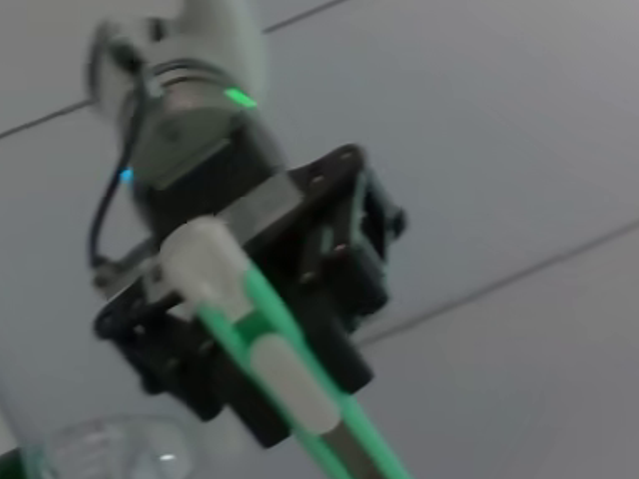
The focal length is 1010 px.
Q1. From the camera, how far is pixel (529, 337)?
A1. 99.2 cm.

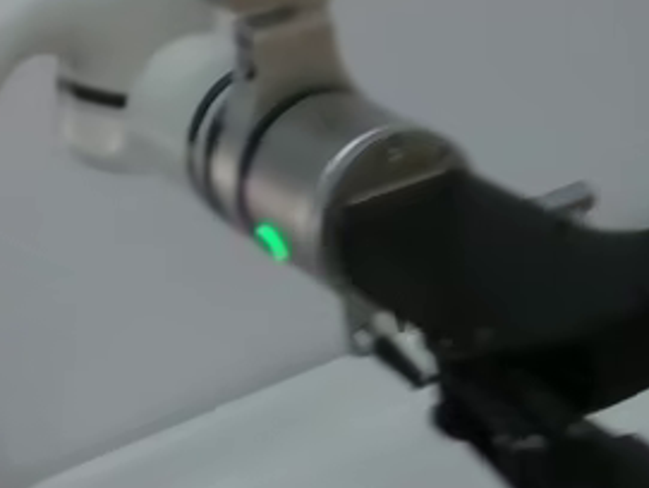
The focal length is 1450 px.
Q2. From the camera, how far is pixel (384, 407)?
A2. 80.2 cm.

